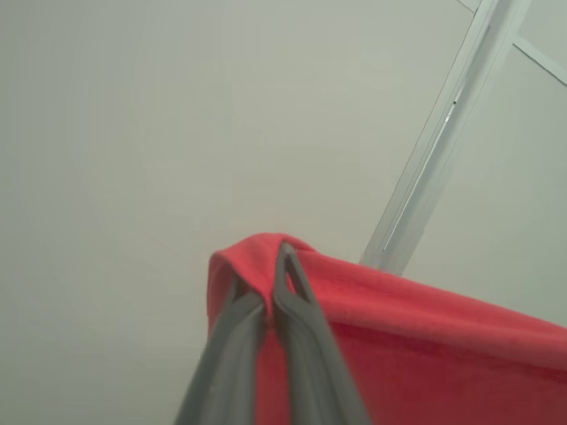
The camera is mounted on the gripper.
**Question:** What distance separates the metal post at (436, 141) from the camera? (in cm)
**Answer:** 46.2 cm

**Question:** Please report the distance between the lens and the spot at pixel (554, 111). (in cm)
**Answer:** 46.8 cm

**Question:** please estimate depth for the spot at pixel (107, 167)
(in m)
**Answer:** 0.353 m

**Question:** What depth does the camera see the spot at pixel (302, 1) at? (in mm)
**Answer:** 377 mm

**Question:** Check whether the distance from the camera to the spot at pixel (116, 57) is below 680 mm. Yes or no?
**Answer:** yes

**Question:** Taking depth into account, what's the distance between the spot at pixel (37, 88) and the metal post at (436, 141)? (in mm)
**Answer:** 489 mm

